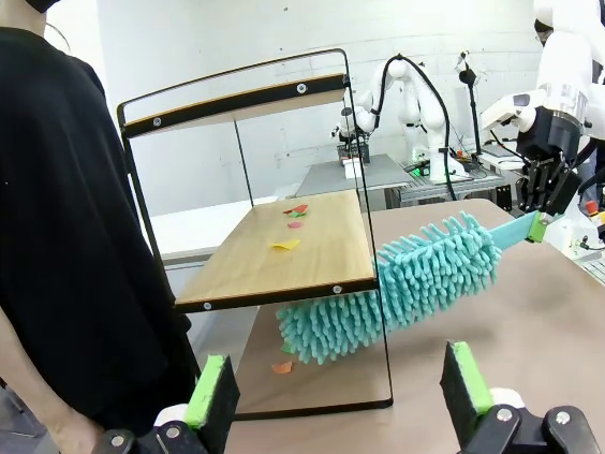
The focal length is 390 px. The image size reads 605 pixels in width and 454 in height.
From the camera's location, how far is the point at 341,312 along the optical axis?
429mm

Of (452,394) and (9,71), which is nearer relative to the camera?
(452,394)

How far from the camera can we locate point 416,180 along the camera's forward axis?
2141 mm

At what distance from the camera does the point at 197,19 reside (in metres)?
3.09

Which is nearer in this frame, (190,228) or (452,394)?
(452,394)

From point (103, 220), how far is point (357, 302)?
377 mm

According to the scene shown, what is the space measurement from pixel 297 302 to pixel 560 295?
0.42 metres

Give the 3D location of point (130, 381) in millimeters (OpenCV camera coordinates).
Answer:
(-258, 227, 508)

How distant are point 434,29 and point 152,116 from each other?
3.50m

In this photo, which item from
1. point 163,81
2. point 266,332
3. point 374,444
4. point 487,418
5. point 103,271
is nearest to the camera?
point 487,418

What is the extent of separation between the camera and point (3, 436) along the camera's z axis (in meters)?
1.41

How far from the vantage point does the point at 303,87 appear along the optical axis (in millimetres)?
299

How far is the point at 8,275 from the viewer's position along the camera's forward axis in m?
0.37

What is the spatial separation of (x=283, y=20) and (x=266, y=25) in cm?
15.5

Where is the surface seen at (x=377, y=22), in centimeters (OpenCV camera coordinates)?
(64.9, -182.0, 308.0)

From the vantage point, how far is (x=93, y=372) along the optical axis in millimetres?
461

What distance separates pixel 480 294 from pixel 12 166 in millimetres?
686

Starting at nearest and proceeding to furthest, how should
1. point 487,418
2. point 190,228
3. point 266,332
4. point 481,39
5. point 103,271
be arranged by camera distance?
point 487,418 → point 103,271 → point 266,332 → point 190,228 → point 481,39

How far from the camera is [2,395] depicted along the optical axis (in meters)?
1.73

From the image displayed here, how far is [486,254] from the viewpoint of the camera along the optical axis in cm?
43.1

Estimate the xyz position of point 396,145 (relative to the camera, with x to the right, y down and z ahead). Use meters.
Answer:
(0.796, -0.698, 3.203)

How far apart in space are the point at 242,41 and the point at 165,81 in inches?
42.25
